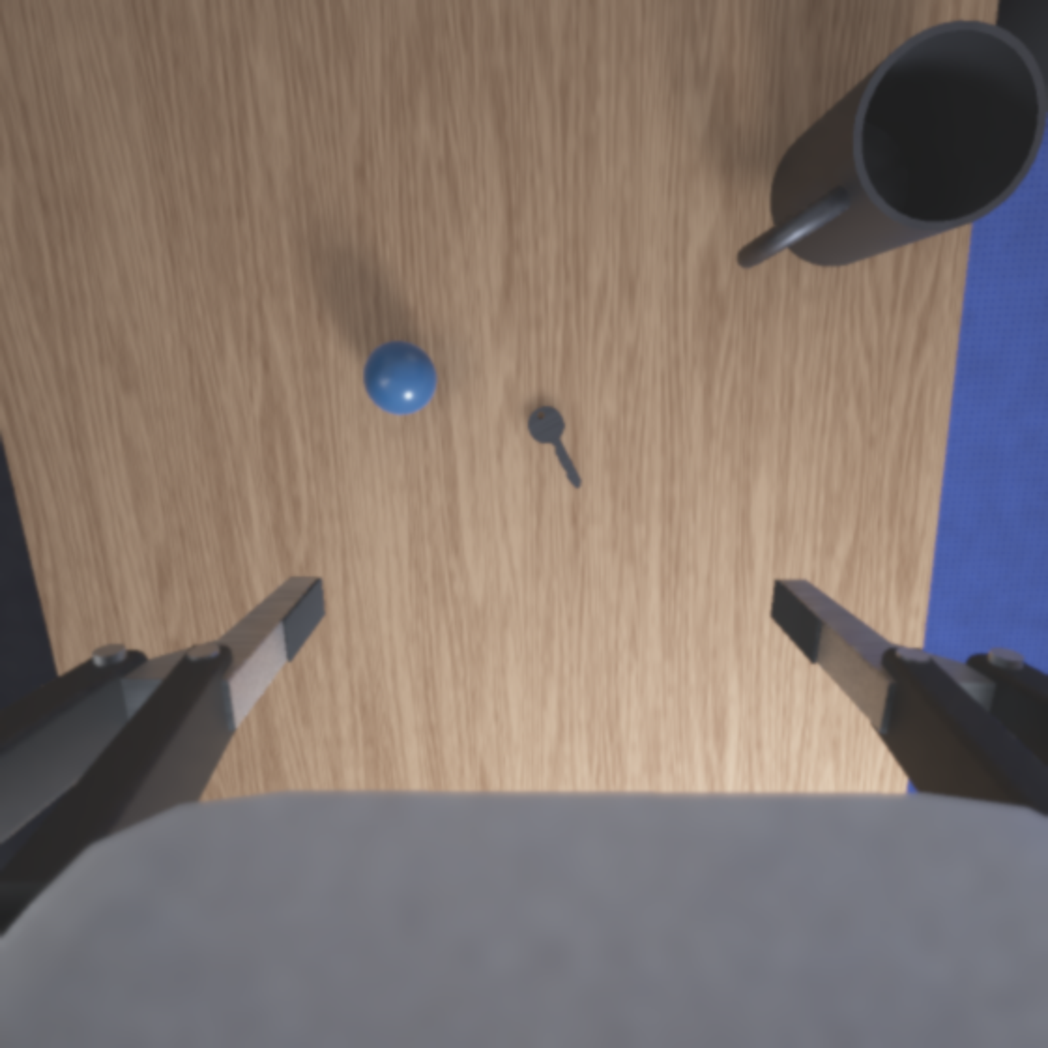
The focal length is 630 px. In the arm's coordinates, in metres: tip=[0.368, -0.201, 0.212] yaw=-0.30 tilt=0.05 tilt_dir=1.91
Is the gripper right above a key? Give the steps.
Key: at (553, 435)
Going straight down, the gripper lands at: (545, 461)
Gap right in the image ≈ 0.004 m
Gap up in the image ≈ 0.015 m
Image right, in the arm's axes = (cos(yaw), sin(yaw)) = (cos(-0.30), sin(-0.30)) = (0.955, -0.296)
Image up, in the arm's axes = (-sin(yaw), cos(yaw)) = (0.296, 0.955)
Move = gap right × image right + gap up × image up = 0.004 × (0.955, -0.296) + 0.015 × (0.296, 0.955) = (0.008, 0.013) m
Goal = tip + move = (0.368, -0.201) + (0.008, 0.013) = (0.376, -0.188) m
Length of the move = √(0.008² + 0.013²) = 0.015 m
Lined up (within 0.02 m)? 0.015 < 0.02, so yes
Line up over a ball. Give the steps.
Ball: at (399, 377)
Going straight down, the gripper lands at: (545, 461)
Gap right in the image ≈ -0.072 m
Gap up in the image ≈ 0.046 m
Image right, in the arm's axes = (cos(yaw), sin(yaw)) = (cos(-0.30), sin(-0.30)) = (0.955, -0.296)
Image up, in the arm's axes = (-sin(yaw), cos(yaw)) = (0.296, 0.955)
Move = gap right × image right + gap up × image up = -0.072 × (0.955, -0.296) + 0.046 × (0.296, 0.955) = (-0.055, 0.065) m
Goal = tip + move = (0.368, -0.201) + (-0.055, 0.065) = (0.313, -0.136) m
Length of the move = √((-0.055)² + 0.065²) = 0.085 m
Already lined up (within 0.02 m)? 0.085 ≥ 0.02, so no
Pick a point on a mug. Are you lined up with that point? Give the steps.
Mug: at (916, 148)
Going straight down, the gripper lands at: (545, 461)
Gap right in the image ≈ 0.170 m
Gap up in the image ≈ 0.150 m
Image right, in the arm's axes = (cos(yaw), sin(yaw)) = (cos(-0.30), sin(-0.30)) = (0.955, -0.296)
Image up, in the arm's axes = (-sin(yaw), cos(yaw)) = (0.296, 0.955)
Move = gap right × image right + gap up × image up = 0.170 × (0.955, -0.296) + 0.150 × (0.296, 0.955) = (0.207, 0.093) m
Goal = tip + move = (0.368, -0.201) + (0.207, 0.093) = (0.575, -0.108) m
Length of the move = √(0.207² + 0.093²) = 0.227 m
Lined up (within 0.02 m)? 0.227 ≥ 0.02, so no
